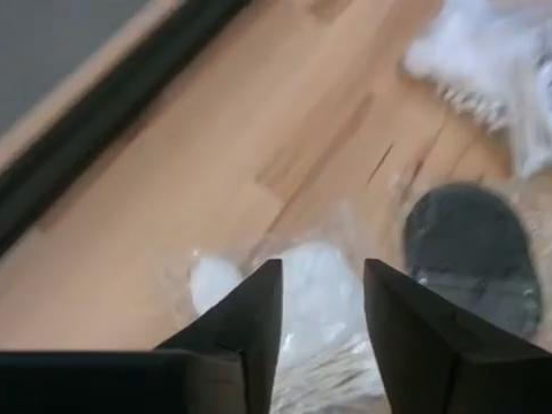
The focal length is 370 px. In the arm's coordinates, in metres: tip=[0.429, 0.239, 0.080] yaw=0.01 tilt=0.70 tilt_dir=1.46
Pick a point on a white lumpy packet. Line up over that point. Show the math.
White lumpy packet: at (309, 286)
Going straight down, the gripper lands at: (304, 298)
Offset right in the image ≈ 0.002 m
Offset up in the image ≈ 0.006 m
Image right, in the arm's axes = (cos(yaw), sin(yaw)) = (cos(0.01), sin(0.01)) = (1.000, 0.010)
Image up, in the arm's axes = (-sin(yaw), cos(yaw)) = (-0.010, 1.000)
Move = offset right × image right + offset up × image up = 0.002 × (1.000, 0.010) + 0.006 × (-0.010, 1.000) = (0.002, 0.006) m
New position = tip + move = (0.429, 0.239) + (0.002, 0.006) = (0.431, 0.245) m
Length of the move = √(0.002² + 0.006²) = 0.006 m
Lined up already (within 0.02 m)? 0.006 < 0.02, so yes
